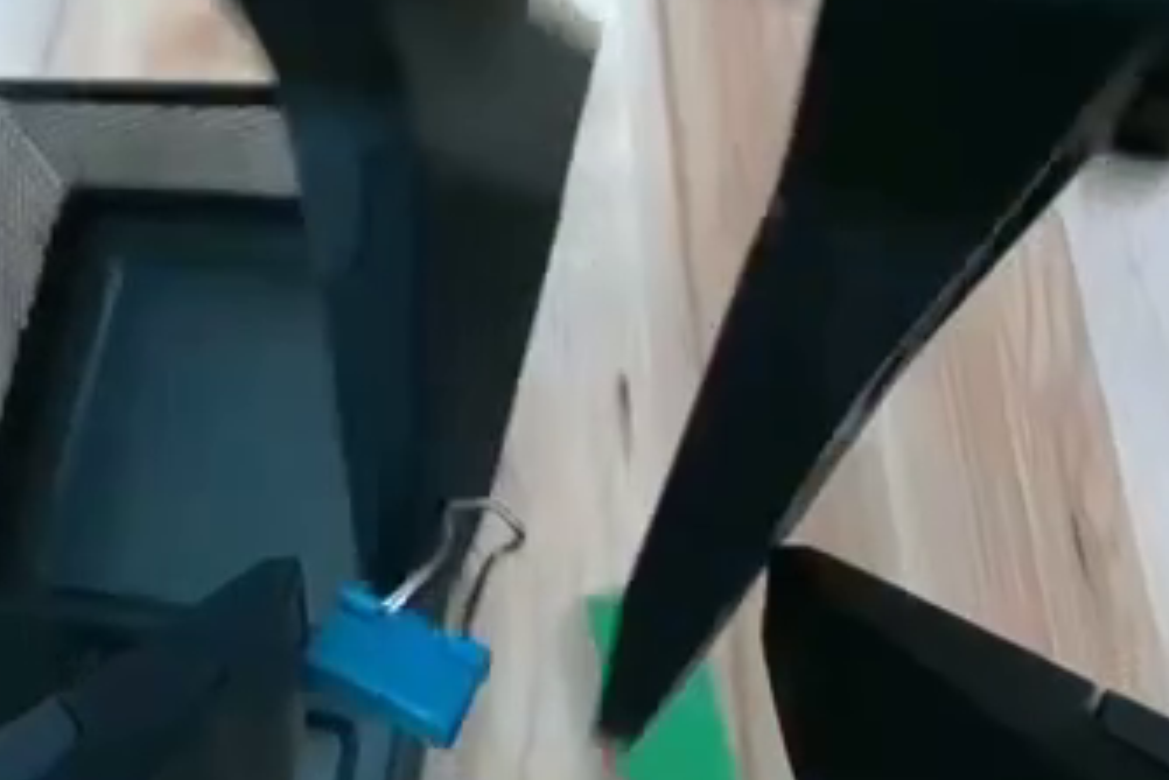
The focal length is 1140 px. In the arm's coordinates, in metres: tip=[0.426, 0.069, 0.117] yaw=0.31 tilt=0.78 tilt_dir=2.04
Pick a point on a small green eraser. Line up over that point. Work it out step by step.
Small green eraser: pixel (680, 767)
Going straight down, the gripper lands at: (595, 759)
Error right in the picture ≈ 0.015 m
Error up in the picture ≈ -0.002 m
Picture right, in the arm's axes = (cos(yaw), sin(yaw)) = (cos(0.31), sin(0.31)) = (0.952, 0.305)
Picture up, in the arm's axes = (-sin(yaw), cos(yaw)) = (-0.305, 0.952)
Move = error right × picture right + error up × picture up = 0.015 × (0.952, 0.305) + (-0.002) × (-0.305, 0.952) = (0.015, 0.003) m
New position = tip + move = (0.426, 0.069) + (0.015, 0.003) = (0.441, 0.072) m
Length of the move = √(0.015² + 0.003²) = 0.015 m
Lined up already (within 0.02 m)? 0.015 < 0.02, so yes
